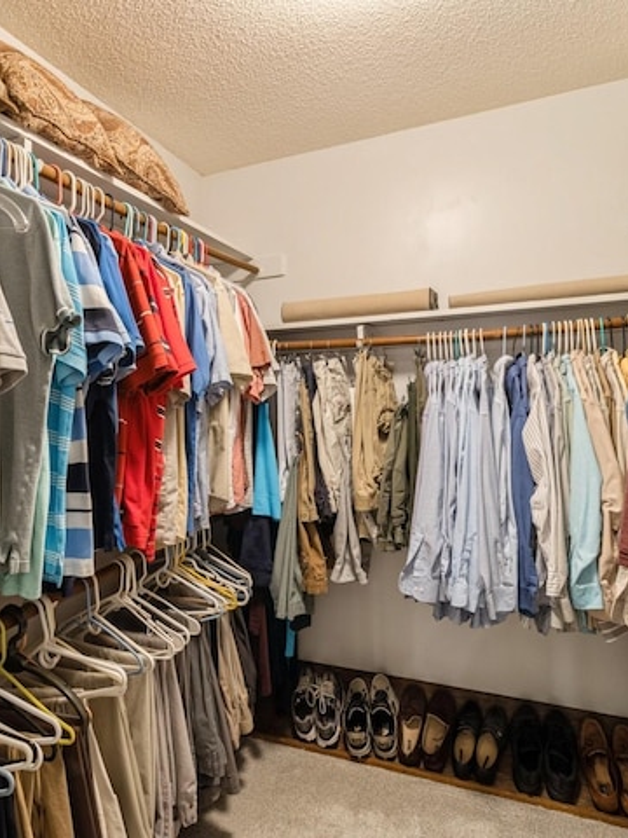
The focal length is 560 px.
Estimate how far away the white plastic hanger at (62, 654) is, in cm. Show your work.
Edges: (35, 603), (125, 691)
Physical size across the line of sight ≈ 29.3 cm
Apparent size = √((125 − 35)² + (691 − 603)²) = 126 px
Depth = focal length × physical size / apparent size = 560 × 29.3 / 126 = 130.2 cm
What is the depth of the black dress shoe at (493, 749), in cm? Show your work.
Edges: (499, 705), (481, 784)
Physical size across the line of sight ≈ 28.6 cm
Apparent size = √((499 − 481)² + (784 − 705)²) = 81 px
Depth = focal length × physical size / apparent size = 560 × 28.6 / 81 = 197.7 cm
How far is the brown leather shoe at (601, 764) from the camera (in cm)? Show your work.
Edges: (589, 716), (606, 814)
Physical size across the line of sight ≈ 33.6 cm
Apparent size = √((606 − 589)² + (814 − 716)²) = 99 px
Depth = focal length × physical size / apparent size = 560 × 33.6 / 99 = 190.1 cm
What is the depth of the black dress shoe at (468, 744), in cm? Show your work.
Edges: (472, 699), (461, 779)
Physical size across the line of sight ≈ 29.0 cm
Apparent size = √((472 − 461)² + (779 − 699)²) = 81 px
Depth = focal length × physical size / apparent size = 560 × 29.0 / 81 = 200.5 cm
